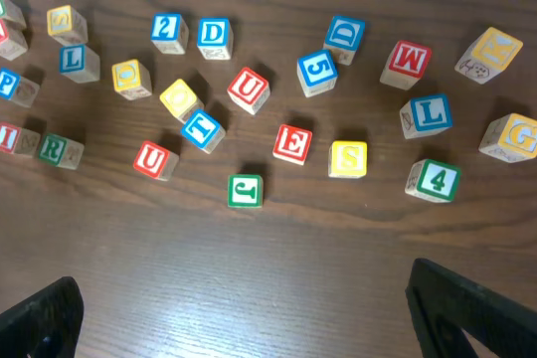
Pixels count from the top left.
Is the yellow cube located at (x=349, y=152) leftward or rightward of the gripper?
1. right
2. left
1. right
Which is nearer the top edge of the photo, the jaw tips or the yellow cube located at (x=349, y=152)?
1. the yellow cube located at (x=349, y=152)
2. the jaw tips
1. the yellow cube located at (x=349, y=152)
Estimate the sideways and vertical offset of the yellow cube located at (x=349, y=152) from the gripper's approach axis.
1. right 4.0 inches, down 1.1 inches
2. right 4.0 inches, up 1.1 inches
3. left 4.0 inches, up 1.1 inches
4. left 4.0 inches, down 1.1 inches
1. right 4.0 inches, down 1.1 inches
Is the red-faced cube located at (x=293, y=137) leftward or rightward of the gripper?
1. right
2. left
1. right
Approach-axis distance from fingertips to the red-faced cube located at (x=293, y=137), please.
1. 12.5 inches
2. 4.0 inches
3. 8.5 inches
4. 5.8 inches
3. 8.5 inches
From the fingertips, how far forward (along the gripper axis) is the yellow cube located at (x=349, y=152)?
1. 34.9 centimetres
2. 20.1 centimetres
2. 20.1 centimetres
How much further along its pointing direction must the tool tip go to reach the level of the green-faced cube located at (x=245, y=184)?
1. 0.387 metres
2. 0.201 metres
2. 0.201 metres
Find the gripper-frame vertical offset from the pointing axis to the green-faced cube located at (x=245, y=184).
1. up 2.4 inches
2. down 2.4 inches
2. down 2.4 inches
